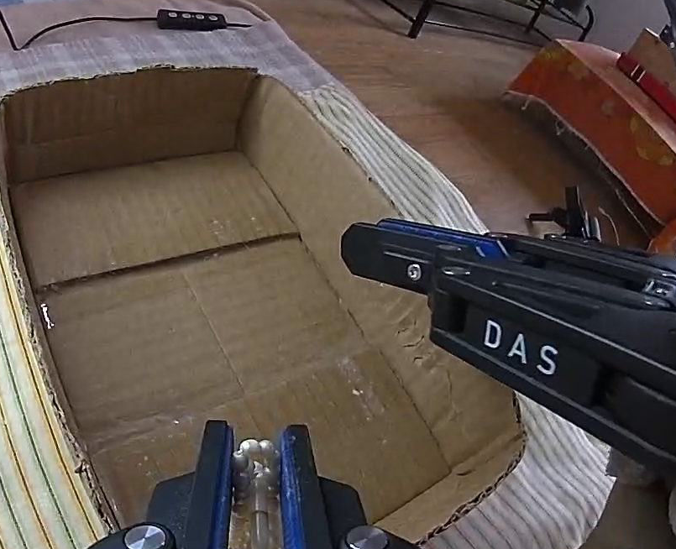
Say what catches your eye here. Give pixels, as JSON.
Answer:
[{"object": "pale bead bracelet", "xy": [260, 508]}]

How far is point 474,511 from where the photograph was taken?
238 mm

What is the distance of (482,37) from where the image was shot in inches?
81.34

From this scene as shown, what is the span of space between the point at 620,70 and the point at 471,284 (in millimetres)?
1865

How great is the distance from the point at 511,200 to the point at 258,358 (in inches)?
41.26

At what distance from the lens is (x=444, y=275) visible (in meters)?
0.122

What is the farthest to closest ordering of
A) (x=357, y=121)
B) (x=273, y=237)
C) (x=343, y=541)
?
(x=357, y=121) → (x=273, y=237) → (x=343, y=541)

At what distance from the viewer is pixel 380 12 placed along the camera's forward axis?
1.741 meters

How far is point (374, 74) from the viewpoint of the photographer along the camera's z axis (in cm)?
132.2

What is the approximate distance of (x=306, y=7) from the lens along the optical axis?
4.935 ft

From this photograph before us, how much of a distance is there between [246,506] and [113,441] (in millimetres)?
106

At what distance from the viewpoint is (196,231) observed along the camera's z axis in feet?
0.894

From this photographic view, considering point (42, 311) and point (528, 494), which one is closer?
point (42, 311)

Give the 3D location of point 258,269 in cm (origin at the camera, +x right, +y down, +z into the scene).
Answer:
(-4.3, -0.3, 27.5)

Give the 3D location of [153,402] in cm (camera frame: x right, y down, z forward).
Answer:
(-7.8, 5.4, 20.5)

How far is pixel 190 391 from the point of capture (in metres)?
0.215

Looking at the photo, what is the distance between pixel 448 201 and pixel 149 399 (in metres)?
0.273

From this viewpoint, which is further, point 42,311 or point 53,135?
point 53,135
